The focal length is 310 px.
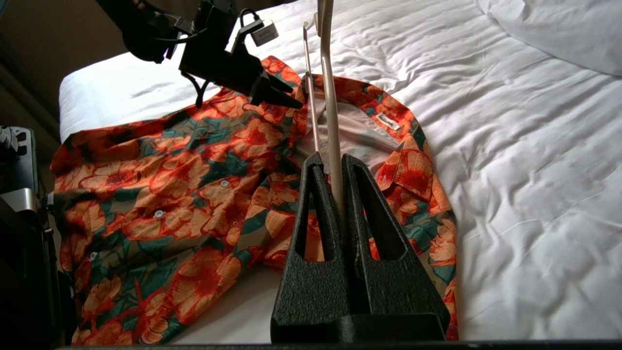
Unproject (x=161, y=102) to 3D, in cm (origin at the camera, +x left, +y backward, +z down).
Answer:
(32.9, -68.2, -16.0)

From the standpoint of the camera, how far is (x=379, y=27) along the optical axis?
86.2 cm

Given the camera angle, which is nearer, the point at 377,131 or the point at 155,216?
the point at 155,216

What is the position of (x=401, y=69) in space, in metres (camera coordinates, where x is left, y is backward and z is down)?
(-0.208, -0.721, -0.245)

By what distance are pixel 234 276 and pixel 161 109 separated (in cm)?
44.7

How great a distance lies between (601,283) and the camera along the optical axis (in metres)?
0.373

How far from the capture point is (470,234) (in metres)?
0.434

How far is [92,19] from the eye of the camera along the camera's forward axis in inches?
52.09

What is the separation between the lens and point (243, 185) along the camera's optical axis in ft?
1.613

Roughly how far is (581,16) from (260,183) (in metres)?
0.748

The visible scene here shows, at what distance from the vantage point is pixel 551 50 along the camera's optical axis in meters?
0.700

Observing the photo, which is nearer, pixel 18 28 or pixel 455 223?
pixel 455 223

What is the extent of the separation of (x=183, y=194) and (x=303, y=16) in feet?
2.285

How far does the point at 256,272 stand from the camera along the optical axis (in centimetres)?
41.2

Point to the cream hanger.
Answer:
(329, 97)

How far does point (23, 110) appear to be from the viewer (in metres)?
1.309

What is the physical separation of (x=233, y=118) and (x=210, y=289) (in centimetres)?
35.7

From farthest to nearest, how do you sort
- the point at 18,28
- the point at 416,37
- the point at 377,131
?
the point at 18,28 → the point at 416,37 → the point at 377,131
